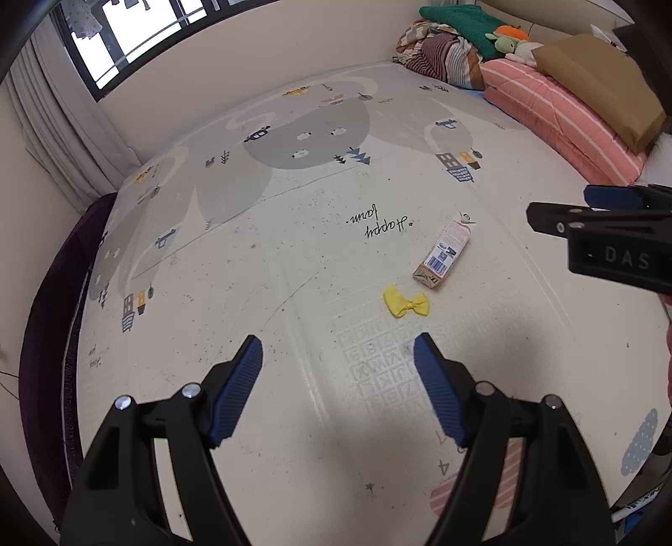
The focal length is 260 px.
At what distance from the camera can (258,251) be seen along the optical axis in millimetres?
452

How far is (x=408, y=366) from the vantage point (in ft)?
1.045

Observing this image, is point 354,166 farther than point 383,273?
Yes

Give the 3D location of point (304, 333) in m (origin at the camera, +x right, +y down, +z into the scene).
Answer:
(-0.049, 0.088, 0.367)

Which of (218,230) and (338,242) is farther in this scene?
(218,230)

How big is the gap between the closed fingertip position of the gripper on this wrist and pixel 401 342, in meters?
0.231

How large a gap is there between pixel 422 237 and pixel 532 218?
29.2cm

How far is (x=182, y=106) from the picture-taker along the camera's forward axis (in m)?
0.880

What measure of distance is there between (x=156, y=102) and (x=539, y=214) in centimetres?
143.2

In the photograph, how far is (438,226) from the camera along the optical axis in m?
0.413

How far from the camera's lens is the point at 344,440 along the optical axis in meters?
0.283

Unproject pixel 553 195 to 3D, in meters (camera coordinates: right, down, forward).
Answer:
(0.475, -0.170, 0.399)

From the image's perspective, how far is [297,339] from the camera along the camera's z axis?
0.363 metres

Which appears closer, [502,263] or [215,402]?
[215,402]

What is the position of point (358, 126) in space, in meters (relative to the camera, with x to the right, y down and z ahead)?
(0.055, -0.395, 0.618)

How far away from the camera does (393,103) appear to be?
26.36 inches

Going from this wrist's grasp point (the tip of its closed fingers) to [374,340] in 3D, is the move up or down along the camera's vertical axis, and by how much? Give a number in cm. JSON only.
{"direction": "down", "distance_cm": 5.8}

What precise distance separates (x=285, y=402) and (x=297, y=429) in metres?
0.042

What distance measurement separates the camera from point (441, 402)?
8.2cm

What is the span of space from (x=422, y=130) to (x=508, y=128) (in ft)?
0.913

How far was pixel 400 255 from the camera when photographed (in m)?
0.400

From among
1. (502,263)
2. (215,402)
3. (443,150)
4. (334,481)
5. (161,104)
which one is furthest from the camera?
(161,104)

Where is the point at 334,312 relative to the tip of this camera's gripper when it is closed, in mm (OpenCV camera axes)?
(-4, 23, 244)

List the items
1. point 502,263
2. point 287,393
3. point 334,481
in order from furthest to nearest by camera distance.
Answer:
1. point 502,263
2. point 287,393
3. point 334,481

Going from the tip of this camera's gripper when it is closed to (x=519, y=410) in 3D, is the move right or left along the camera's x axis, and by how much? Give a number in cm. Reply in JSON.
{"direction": "right", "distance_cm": 6.3}

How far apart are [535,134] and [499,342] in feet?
2.138

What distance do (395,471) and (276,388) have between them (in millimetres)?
201
